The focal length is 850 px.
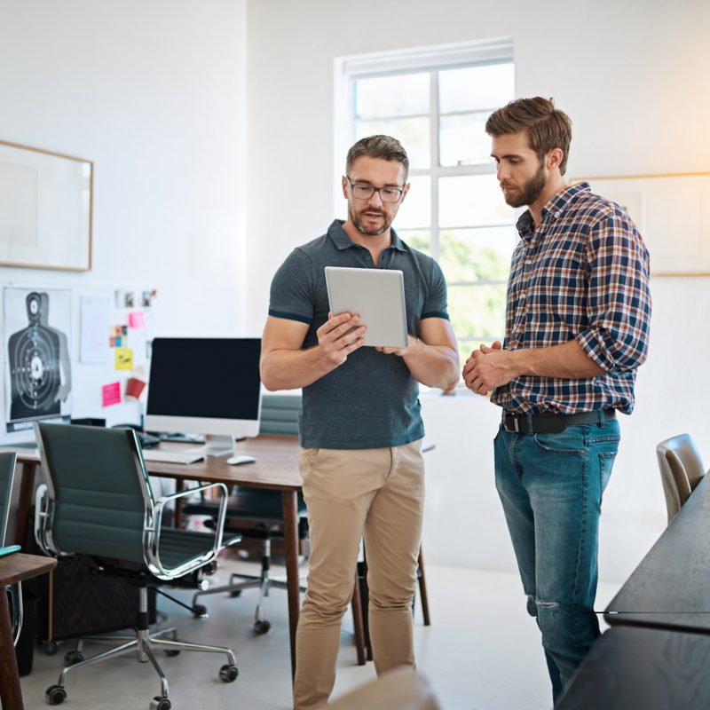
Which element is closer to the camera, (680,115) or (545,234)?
(545,234)

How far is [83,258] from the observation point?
12.0ft

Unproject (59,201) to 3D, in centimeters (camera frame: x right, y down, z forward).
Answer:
(-122, -63, 353)

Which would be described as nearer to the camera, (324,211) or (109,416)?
(109,416)

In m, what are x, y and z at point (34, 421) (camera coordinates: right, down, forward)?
(-1.28, 0.26, 3.42)

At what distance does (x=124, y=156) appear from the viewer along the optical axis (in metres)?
3.93

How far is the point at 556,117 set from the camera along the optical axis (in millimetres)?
1955

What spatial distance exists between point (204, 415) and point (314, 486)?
4.41 feet

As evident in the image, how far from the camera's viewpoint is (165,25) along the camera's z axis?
418cm

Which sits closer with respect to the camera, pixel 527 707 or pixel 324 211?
pixel 527 707

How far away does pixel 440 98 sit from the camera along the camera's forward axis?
15.5ft

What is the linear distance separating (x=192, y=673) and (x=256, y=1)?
367cm

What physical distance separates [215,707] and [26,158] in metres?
2.17

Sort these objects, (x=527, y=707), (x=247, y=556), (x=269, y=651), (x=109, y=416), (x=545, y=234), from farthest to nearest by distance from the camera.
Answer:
(x=247, y=556) → (x=109, y=416) → (x=269, y=651) → (x=527, y=707) → (x=545, y=234)

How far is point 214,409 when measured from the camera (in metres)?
3.41

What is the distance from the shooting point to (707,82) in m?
3.96

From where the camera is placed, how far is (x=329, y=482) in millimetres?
2152

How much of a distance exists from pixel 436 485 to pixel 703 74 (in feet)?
7.84

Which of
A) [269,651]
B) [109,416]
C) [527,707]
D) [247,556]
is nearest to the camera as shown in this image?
[527,707]

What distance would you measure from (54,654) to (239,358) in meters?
1.29

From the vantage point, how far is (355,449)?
84.9 inches

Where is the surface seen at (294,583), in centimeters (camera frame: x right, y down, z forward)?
(-20, 74, 276)

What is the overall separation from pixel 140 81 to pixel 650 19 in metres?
2.43
